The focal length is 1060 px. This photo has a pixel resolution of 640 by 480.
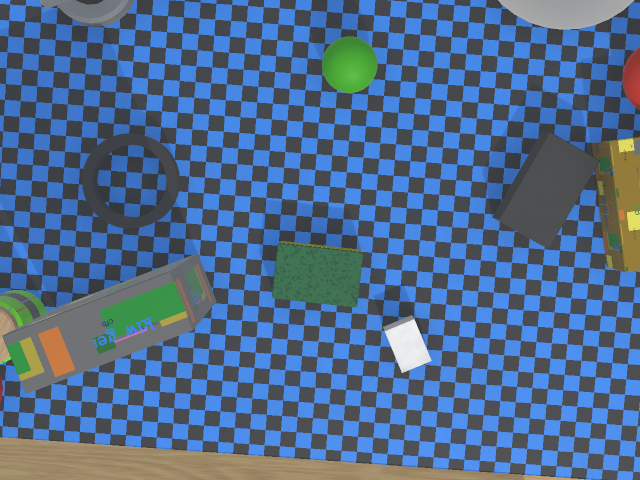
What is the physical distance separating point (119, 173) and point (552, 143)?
1.472ft

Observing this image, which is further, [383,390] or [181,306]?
[383,390]

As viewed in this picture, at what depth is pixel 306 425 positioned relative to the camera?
113.2 centimetres

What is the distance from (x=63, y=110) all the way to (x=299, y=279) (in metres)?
0.305

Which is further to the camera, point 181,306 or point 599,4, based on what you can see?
point 599,4

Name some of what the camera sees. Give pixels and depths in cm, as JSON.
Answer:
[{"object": "sponge", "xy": [317, 274], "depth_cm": 108.4}, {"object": "box", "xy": [546, 189], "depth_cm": 107.3}]

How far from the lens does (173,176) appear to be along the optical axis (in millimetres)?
1092

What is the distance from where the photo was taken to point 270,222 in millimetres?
1119

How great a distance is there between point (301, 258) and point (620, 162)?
331mm

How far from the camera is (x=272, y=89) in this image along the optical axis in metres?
1.110

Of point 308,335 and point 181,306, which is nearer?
point 181,306

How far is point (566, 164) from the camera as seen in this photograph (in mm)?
1071

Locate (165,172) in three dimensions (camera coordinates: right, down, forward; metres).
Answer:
(-0.159, -0.069, 1.091)

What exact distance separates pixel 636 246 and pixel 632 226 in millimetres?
20

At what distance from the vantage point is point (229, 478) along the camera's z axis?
1747 millimetres

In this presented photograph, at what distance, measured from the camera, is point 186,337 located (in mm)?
1126

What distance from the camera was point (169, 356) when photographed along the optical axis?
1.128 m

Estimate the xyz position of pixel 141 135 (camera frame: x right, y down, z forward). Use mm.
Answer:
(-183, -107, 1089)
